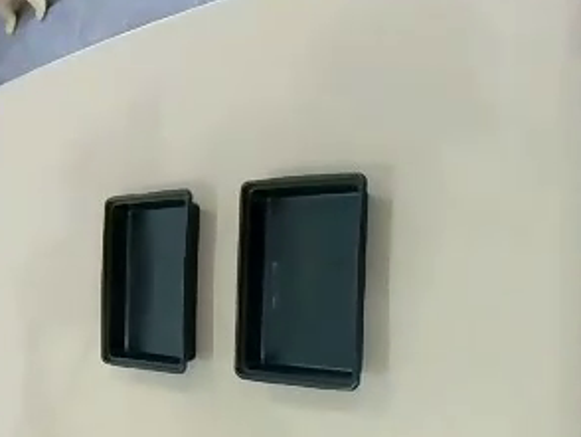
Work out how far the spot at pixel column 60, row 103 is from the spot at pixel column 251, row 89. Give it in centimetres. about 35.0 cm
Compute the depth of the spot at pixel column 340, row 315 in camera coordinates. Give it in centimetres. about 64.4 cm
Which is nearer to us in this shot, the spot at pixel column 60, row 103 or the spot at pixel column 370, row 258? the spot at pixel column 370, row 258
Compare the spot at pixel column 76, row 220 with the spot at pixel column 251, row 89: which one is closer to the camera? the spot at pixel column 251, row 89
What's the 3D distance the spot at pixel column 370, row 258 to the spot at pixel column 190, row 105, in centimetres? about 29.1 cm
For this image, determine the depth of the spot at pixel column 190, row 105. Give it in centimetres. about 78.7 cm
